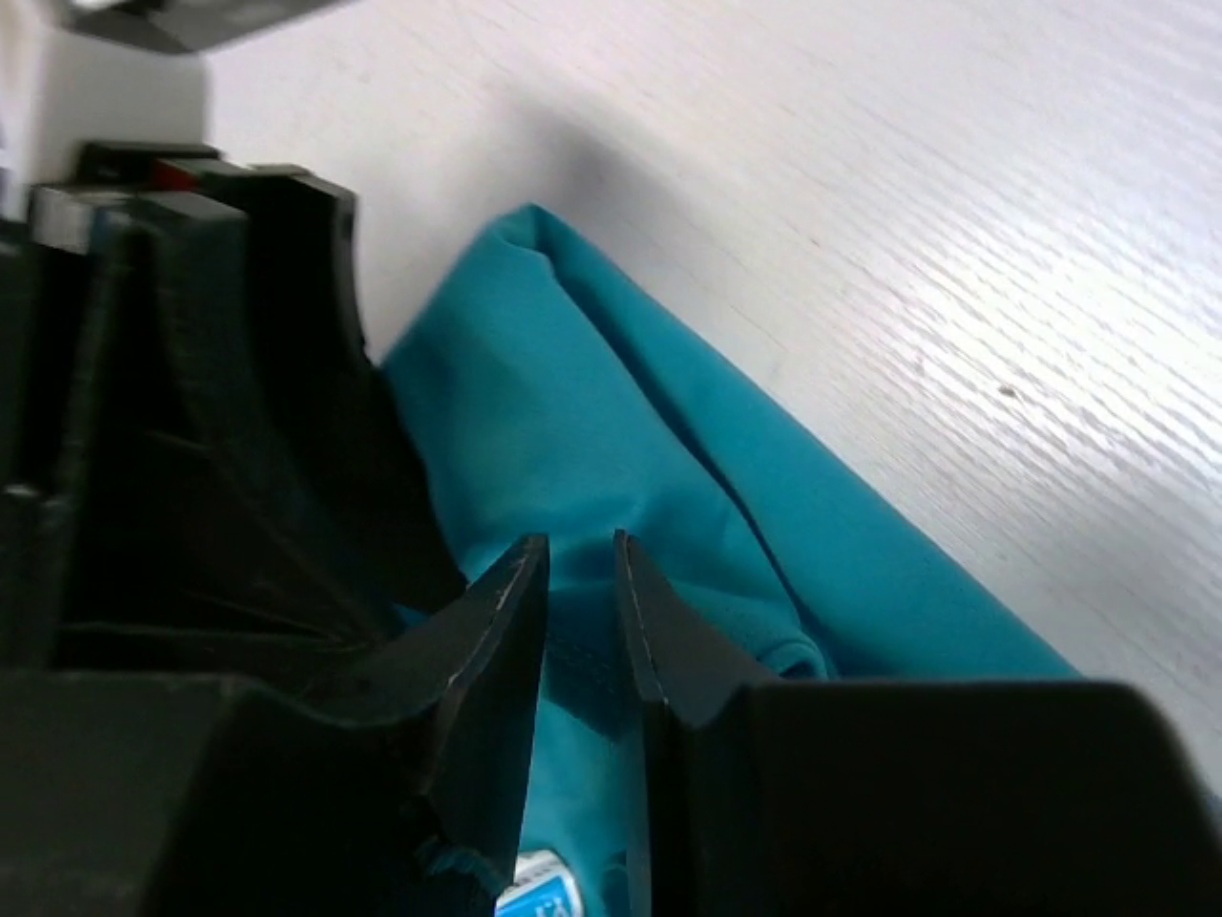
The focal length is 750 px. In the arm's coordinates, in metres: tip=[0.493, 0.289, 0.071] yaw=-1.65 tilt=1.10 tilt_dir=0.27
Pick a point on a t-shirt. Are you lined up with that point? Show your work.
T-shirt: pixel (650, 423)
Where the gripper would land if lowered vertically: (700, 553)
Offset right in the image ~ 0.002 m
Offset up in the image ~ 0.029 m
Image right, in the arm's axes = (cos(yaw), sin(yaw)) = (cos(-1.65), sin(-1.65)) = (-0.079, -0.997)
Image up, in the arm's axes = (-sin(yaw), cos(yaw)) = (0.997, -0.079)
Move = offset right * image right + offset up * image up = 0.002 * (-0.079, -0.997) + 0.029 * (0.997, -0.079) = (0.029, -0.004) m
Target = tip + move = (0.493, 0.289) + (0.029, -0.004) = (0.522, 0.285) m
Distance to move = sqrt(0.029**2 + (-0.004)**2) = 0.029 m
Lined up (within 0.02 m)? 0.029 >= 0.02, so no
